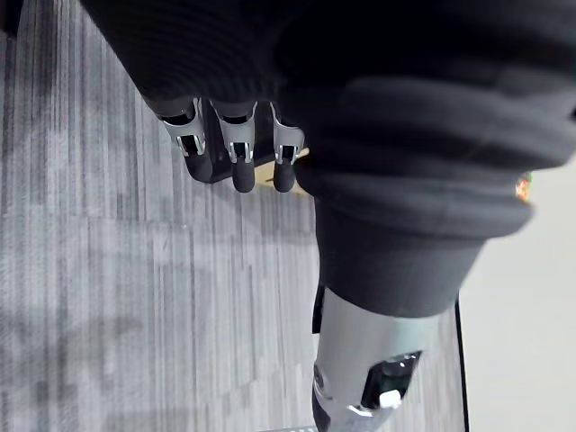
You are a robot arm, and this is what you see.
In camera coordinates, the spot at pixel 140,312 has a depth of 63.5 cm.
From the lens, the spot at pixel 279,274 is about 98.3 cm away.
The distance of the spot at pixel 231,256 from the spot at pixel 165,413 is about 41.7 cm.
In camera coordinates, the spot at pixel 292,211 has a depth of 107.3 cm.
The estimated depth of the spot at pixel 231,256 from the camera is 83.7 cm.
